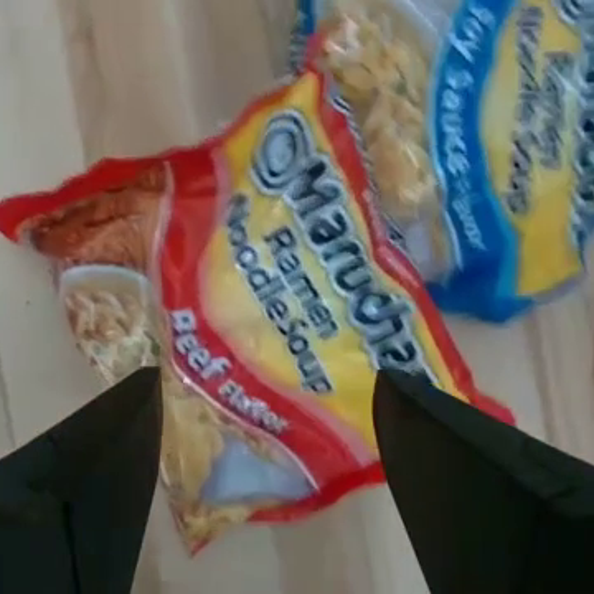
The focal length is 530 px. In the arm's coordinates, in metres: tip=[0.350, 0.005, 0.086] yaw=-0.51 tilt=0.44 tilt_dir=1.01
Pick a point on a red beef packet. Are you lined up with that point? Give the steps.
Red beef packet: pixel (248, 353)
Where the gripper would land: (251, 377)
Error right in the picture: about 0.000 m
Error up in the picture: about 0.007 m
Picture right, in the arm's axes = (cos(yaw), sin(yaw)) = (cos(-0.51), sin(-0.51)) = (0.873, -0.488)
Picture up, in the arm's axes = (-sin(yaw), cos(yaw)) = (0.488, 0.873)
Move = error right * picture right + error up * picture up = 0.000 * (0.873, -0.488) + 0.007 * (0.488, 0.873) = (0.003, 0.006) m
Target = tip + move = (0.350, 0.005) + (0.003, 0.006) = (0.353, 0.011) m
Distance to move = sqrt(0.003^2 + 0.006^2) = 0.007 m
Lined up (within 0.02 m)? 0.007 < 0.02, so yes
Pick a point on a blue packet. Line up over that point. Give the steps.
Blue packet: pixel (495, 150)
Where the gripper would land: (251, 377)
Error right in the picture: about 0.079 m
Error up in the picture: about 0.072 m
Picture right, in the arm's axes = (cos(yaw), sin(yaw)) = (cos(-0.51), sin(-0.51)) = (0.873, -0.488)
Picture up, in the arm's axes = (-sin(yaw), cos(yaw)) = (0.488, 0.873)
Move = error right * picture right + error up * picture up = 0.079 * (0.873, -0.488) + 0.072 * (0.488, 0.873) = (0.104, 0.024) m
Target = tip + move = (0.350, 0.005) + (0.104, 0.024) = (0.454, 0.029) m
Distance to move = sqrt(0.104^2 + 0.024^2) = 0.107 m
Lined up before the move (within 0.02 m)? 0.107 >= 0.02, so no
